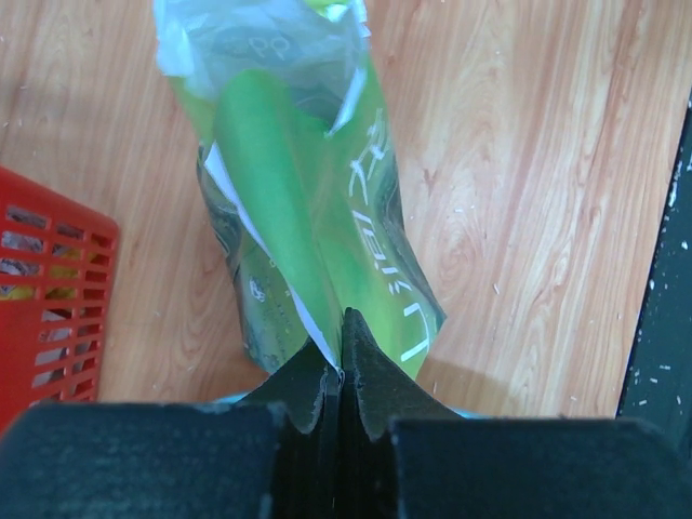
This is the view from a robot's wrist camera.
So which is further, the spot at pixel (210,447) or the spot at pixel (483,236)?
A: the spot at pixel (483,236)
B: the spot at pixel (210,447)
A: the spot at pixel (483,236)
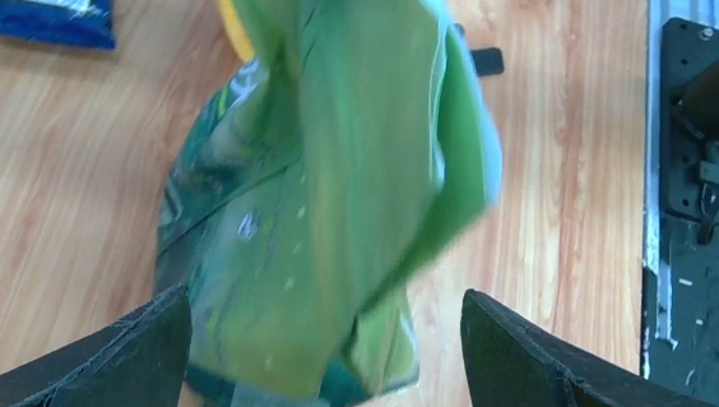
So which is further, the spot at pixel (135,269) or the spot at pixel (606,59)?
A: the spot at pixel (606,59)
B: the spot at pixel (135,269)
A: the spot at pixel (606,59)
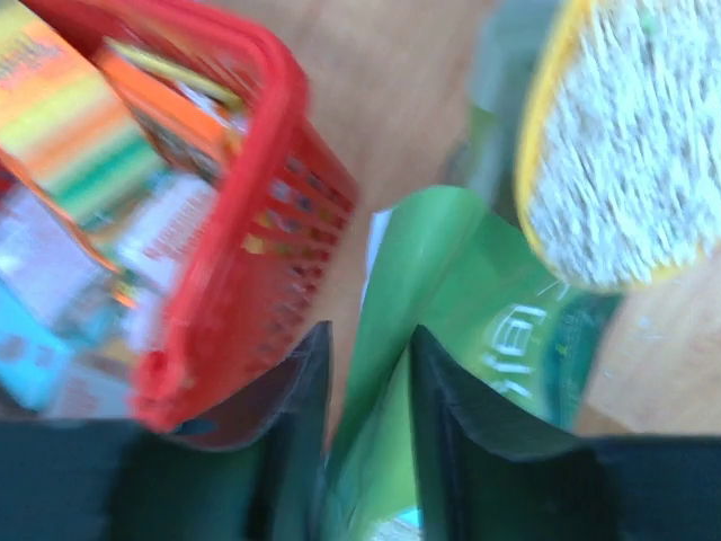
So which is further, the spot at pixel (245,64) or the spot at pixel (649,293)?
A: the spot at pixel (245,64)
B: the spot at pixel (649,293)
B: the spot at pixel (649,293)
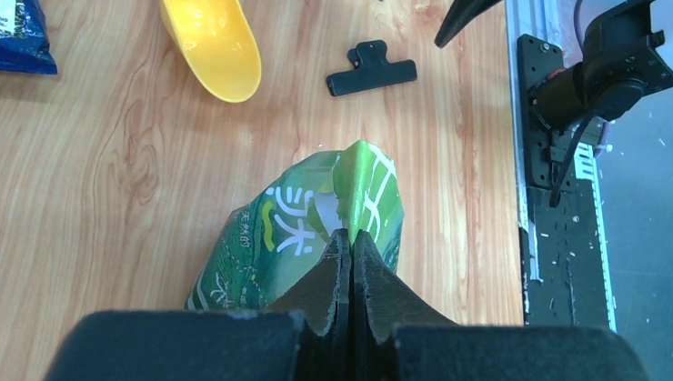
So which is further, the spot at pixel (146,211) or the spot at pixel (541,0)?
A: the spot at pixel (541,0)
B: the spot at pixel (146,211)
A: the spot at pixel (541,0)
